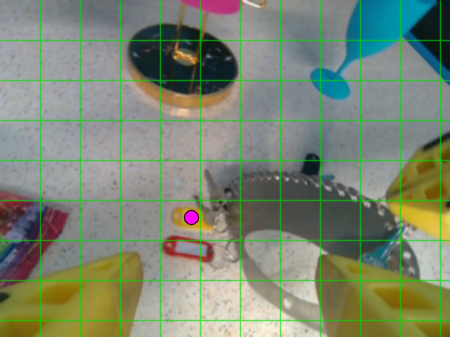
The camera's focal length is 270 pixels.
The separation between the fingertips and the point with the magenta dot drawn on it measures eight inches.
